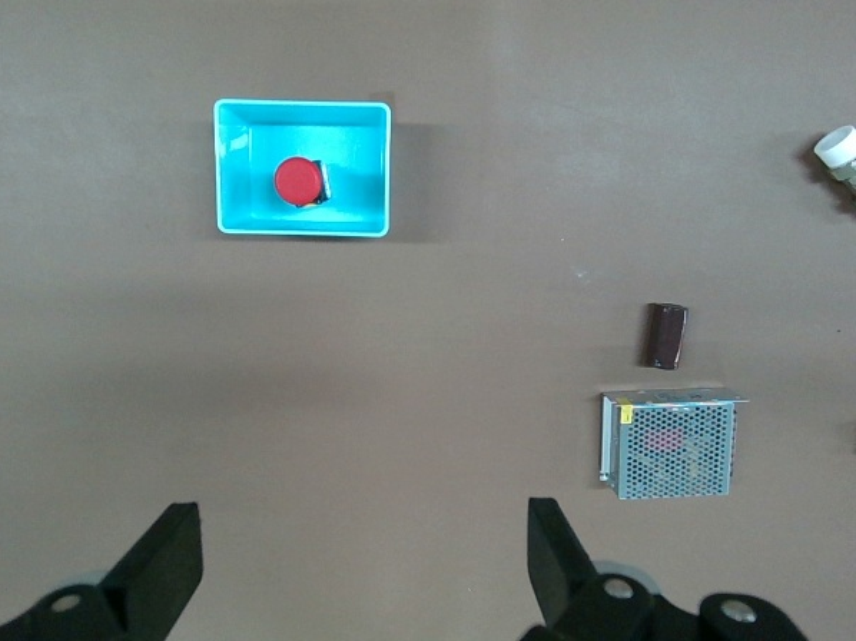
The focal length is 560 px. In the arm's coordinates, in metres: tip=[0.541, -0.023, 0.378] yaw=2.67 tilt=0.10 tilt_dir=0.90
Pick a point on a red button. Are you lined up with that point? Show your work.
Red button: pixel (298, 179)
Going straight down, the gripper lands at: (399, 294)
Gap right in the picture ≈ -0.078 m
Gap up in the picture ≈ 0.109 m
Picture right, in the arm's axes = (cos(yaw), sin(yaw)) = (cos(2.67), sin(2.67)) = (-0.891, 0.454)
Picture up, in the arm's axes = (-sin(yaw), cos(yaw)) = (-0.454, -0.891)
Move = gap right × picture right + gap up × picture up = -0.078 × (-0.891, 0.454) + 0.109 × (-0.454, -0.891) = (0.020, -0.133) m
Goal = tip + move = (0.541, -0.023) + (0.020, -0.133) = (0.561, -0.156) m
Length of the move = √(0.020² + (-0.133)²) = 0.134 m
Lined up (within 0.02 m)? 0.134 ≥ 0.02, so no
